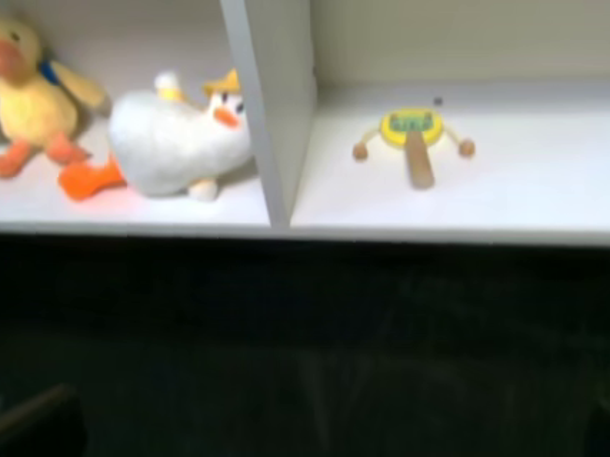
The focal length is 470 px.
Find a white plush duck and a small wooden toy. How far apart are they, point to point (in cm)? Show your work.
White plush duck: at (169, 137), depth ≈ 32.4 cm
Small wooden toy: at (415, 140), depth ≈ 36.7 cm
Gap in the image plane ≈ 18.0 cm
Depth gap = 36.7 − 32.4 = 4.3 cm
Total distance = √(gap in the image plane² + depth gap²) = √(18.0² + 4.3²) = 18.5 cm
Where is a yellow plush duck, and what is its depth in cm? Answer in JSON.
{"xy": [16, 92], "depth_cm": 39.8}
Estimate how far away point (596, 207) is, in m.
0.312
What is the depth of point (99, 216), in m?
0.363
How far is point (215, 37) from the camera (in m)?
0.393
